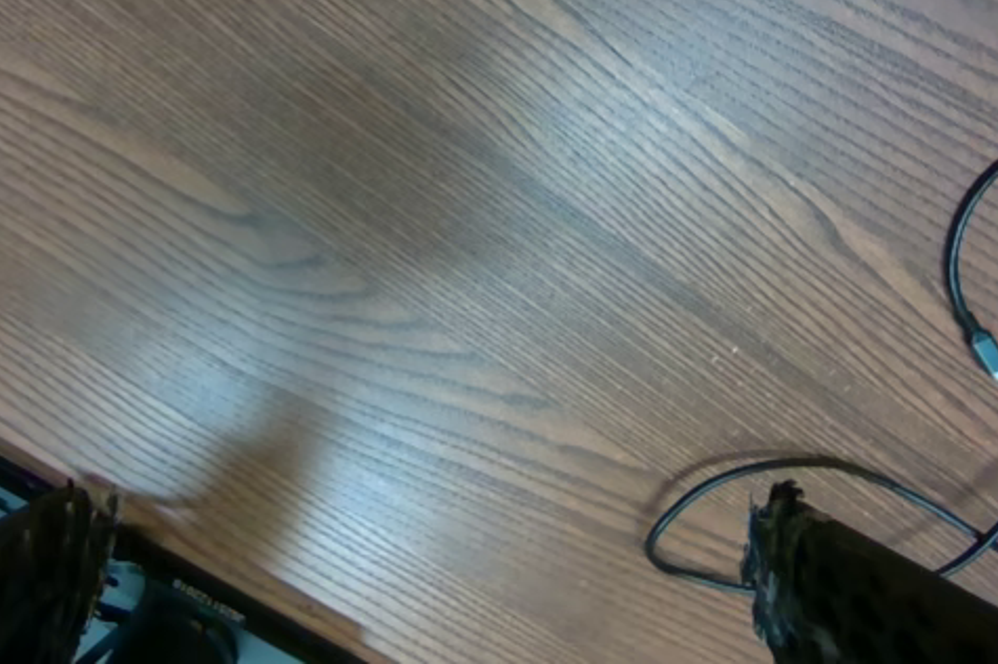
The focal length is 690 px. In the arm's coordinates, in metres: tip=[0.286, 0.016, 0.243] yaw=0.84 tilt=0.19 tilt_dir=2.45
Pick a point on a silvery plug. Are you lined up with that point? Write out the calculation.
Silvery plug: at (994, 358)
Where the gripper would land: (439, 218)
Offset right in the image ≈ 0.287 m
Offset up in the image ≈ -0.068 m
Image right, in the arm's axes = (cos(yaw), sin(yaw)) = (cos(0.84), sin(0.84)) = (0.667, 0.745)
Image up, in the arm's axes = (-sin(yaw), cos(yaw)) = (-0.745, 0.667)
Move = offset right × image right + offset up × image up = 0.287 × (0.667, 0.745) + (-0.068) × (-0.745, 0.667) = (0.242, 0.168) m
Target = tip + move = (0.286, 0.016) + (0.242, 0.168) = (0.528, 0.184) m
Distance to move = √(0.242² + 0.168²) = 0.295 m
Lined up (within 0.02 m)? 0.295 ≥ 0.02, so no
